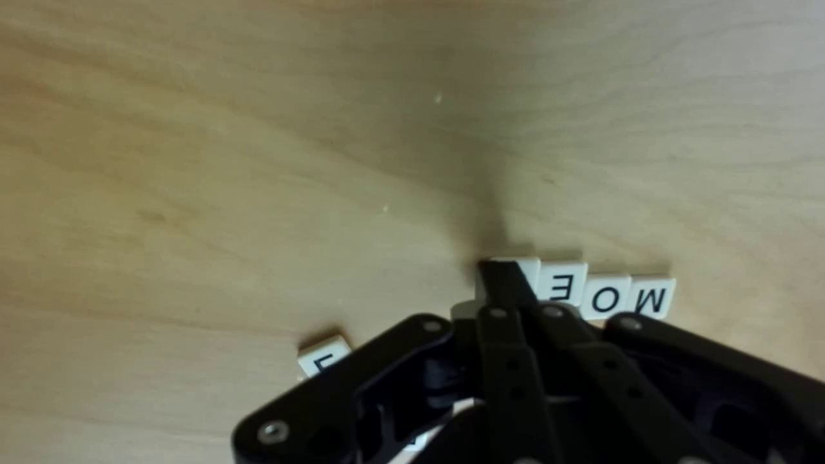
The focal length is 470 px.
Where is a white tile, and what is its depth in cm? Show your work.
Pixel: (606, 294)
Edges: (582, 297), (628, 297)
Size in pixels = 628 − 582 = 46 px
Physical size ≈ 1.8 cm
Depth = focal length × physical size ÷ size in pixels = 470 × 1.8 ÷ 46 = 18.4 cm
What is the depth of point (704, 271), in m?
0.19
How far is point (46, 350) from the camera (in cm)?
16.7
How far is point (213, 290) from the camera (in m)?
0.17
